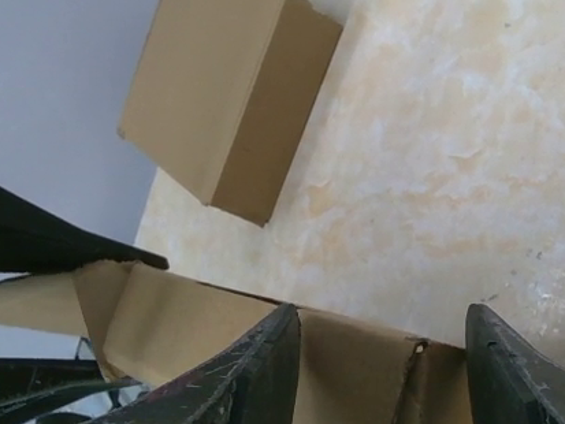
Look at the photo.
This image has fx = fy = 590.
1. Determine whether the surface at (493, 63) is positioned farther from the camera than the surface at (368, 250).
no
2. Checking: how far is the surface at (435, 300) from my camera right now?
0.372m
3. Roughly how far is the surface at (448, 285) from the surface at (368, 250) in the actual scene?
0.080m
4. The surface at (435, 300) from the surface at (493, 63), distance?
0.159m
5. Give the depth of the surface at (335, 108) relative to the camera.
0.498m
